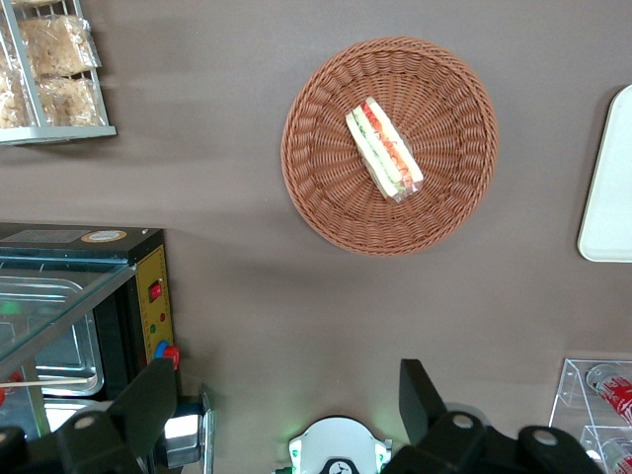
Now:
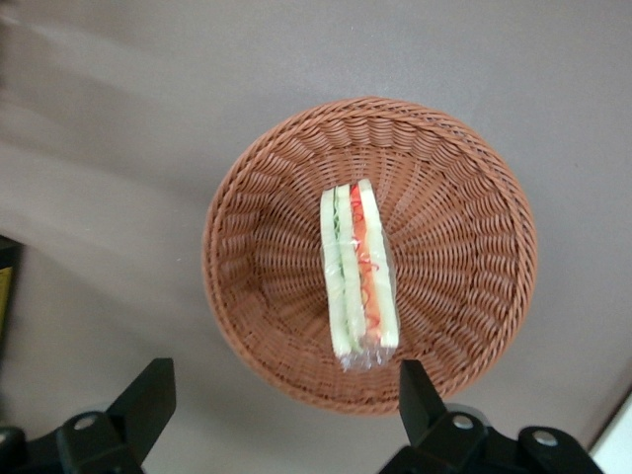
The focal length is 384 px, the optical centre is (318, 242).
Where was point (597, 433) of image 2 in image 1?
[580, 214]
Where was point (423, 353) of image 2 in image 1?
[445, 199]
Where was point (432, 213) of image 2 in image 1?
[418, 104]
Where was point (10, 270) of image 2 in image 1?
[161, 248]
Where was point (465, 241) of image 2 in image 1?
[446, 115]
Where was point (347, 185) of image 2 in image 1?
[358, 106]
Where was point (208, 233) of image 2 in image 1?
[285, 166]
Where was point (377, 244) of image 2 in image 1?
[391, 130]
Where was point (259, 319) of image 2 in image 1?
[332, 215]
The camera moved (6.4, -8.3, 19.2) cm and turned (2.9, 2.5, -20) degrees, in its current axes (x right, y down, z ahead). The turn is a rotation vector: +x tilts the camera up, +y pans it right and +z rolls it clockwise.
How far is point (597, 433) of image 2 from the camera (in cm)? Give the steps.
Same point in image 1: (580, 214)
Lens distortion: small
With the camera's turn undone = (580, 214) rotated by (-2.9, -2.5, 20) degrees = (548, 320)
Disparity in y = 320 - 433 = -113 px
Pixels from centre = 320 - 242 = 78 px
Depth = (focal length * move down - pixels from centre * move ahead) / disparity = (384 * (-8.3) - 78 * 19.2) / (-113) = (-3187.2 - 1497.6) / (-113) = -4684.8 / (-113) = 41.5 cm
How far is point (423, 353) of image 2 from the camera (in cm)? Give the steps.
Same point in image 1: (445, 199)
Lens distortion: small
With the camera's turn undone = (445, 199) rotated by (-2.9, -2.5, 20) degrees = (430, 261)
Disparity in y = 261 - 353 = -92 px
Pixels from centre = 261 - 242 = 19 px
Depth = (focal length * move down - pixels from centre * move ahead) / disparity = (384 * (-8.3) - 19 * 19.2) / (-92) = (-3187.2 - 364.8) / (-92) = -3552 / (-92) = 38.6 cm
